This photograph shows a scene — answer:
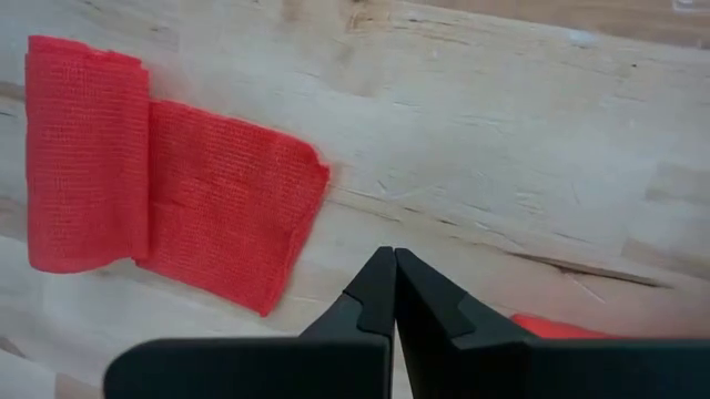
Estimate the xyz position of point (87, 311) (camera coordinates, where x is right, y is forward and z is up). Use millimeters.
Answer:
(-181, 234, -73)

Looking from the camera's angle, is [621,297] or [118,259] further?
[118,259]

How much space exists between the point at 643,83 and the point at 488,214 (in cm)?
8.4

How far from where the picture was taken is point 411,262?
0.311ft

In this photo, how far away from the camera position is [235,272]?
0.204 m

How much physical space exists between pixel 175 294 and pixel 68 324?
0.092 meters

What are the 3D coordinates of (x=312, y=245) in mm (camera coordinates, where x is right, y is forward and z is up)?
(-27, 192, -24)

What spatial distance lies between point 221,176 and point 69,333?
6.49 inches

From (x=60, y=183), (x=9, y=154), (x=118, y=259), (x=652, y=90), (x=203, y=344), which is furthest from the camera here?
(x=9, y=154)

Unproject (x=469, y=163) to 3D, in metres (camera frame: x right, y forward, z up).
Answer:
(0.051, 0.171, 0.018)

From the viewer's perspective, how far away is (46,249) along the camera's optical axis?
17.7 centimetres

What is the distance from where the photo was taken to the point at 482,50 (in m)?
0.161

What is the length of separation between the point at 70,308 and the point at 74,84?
15.7cm

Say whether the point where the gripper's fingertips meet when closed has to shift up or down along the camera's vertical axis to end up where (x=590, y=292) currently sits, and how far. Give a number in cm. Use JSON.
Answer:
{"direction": "down", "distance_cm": 2.5}

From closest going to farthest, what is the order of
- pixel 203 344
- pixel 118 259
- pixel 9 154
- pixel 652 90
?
pixel 203 344
pixel 652 90
pixel 118 259
pixel 9 154

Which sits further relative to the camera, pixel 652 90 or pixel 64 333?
pixel 64 333

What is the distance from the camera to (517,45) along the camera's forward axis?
6.23 inches

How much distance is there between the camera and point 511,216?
0.171 meters

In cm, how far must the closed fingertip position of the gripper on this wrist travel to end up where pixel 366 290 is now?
3.5

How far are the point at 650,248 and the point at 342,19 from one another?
178 millimetres

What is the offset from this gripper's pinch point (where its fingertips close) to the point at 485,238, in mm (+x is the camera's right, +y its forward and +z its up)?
(49, 66, 0)

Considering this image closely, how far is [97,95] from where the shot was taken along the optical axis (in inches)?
6.71

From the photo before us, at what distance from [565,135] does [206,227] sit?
0.189 m

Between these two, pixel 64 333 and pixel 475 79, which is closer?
pixel 475 79

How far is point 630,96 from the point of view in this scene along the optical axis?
15.3 cm

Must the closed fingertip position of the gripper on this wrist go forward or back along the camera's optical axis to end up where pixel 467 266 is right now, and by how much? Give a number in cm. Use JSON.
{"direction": "forward", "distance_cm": 6.9}

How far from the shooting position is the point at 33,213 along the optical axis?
0.571ft
